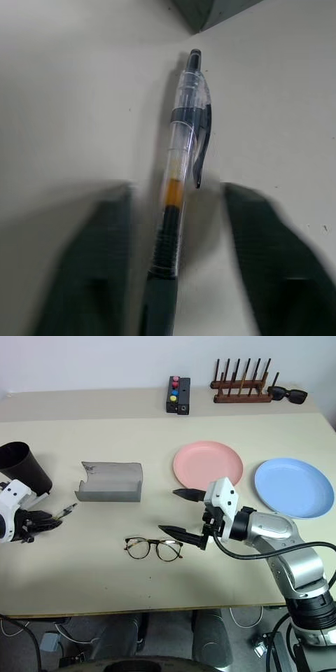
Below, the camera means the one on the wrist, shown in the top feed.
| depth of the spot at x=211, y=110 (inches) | 4.6 |
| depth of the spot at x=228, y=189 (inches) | 4.0 |
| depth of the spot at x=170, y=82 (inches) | 4.7 |
